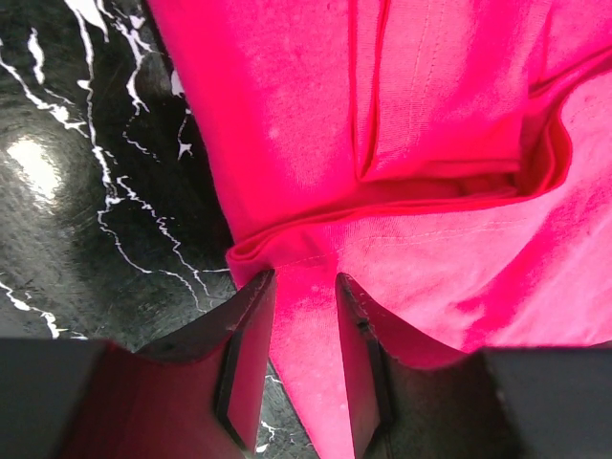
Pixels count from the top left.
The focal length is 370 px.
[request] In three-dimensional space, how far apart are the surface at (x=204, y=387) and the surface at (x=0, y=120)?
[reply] 9.2 centimeters
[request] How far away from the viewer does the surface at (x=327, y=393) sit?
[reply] 18.6 centimeters
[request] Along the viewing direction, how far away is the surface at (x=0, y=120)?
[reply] 9.8 centimeters
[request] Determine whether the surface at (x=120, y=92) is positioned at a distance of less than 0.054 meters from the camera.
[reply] No
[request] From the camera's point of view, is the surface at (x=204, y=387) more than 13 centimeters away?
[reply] No
